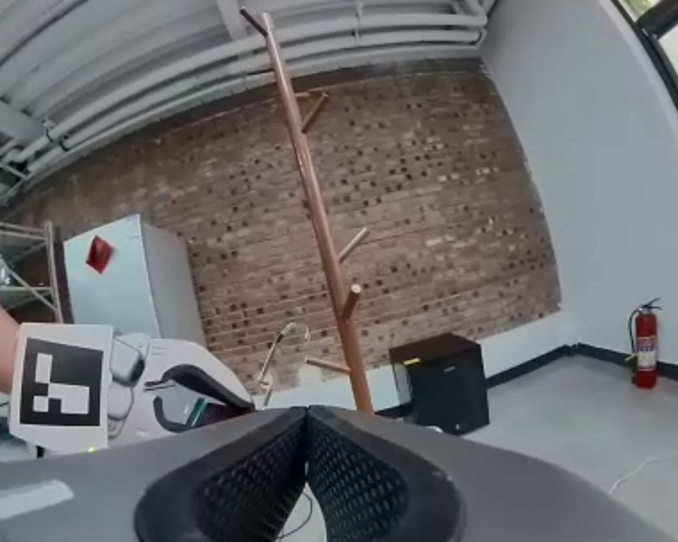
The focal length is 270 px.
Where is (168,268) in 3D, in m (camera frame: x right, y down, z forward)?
(-0.917, -0.016, 1.282)

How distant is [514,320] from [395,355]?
0.973m

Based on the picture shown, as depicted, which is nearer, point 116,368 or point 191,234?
point 116,368

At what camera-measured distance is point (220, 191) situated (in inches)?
65.43

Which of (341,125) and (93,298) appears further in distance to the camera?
(341,125)

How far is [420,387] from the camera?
1.271 metres

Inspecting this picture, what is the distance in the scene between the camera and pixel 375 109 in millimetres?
1747

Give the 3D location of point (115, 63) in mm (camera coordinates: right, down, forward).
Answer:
(-1546, -1512, 1236)

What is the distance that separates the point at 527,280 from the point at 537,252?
0.770 ft

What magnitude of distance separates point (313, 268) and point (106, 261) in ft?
3.819

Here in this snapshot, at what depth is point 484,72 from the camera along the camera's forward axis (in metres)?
1.819

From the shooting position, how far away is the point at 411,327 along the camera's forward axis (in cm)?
171.8

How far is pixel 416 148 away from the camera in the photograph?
69.13 inches

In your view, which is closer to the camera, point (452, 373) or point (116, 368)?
point (116, 368)

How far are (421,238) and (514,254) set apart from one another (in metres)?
0.722

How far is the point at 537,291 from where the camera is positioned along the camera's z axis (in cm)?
178.5

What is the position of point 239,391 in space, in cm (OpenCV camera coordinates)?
(-9.2, 11.6, 23.2)

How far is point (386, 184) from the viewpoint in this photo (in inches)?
68.29

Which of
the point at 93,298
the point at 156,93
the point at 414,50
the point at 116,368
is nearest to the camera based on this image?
the point at 116,368

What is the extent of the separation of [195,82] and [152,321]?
154.4cm

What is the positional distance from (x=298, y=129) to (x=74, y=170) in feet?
8.097

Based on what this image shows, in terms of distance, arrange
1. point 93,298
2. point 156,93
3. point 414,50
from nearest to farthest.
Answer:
point 93,298, point 156,93, point 414,50

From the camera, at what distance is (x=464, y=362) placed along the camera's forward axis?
1.285 m
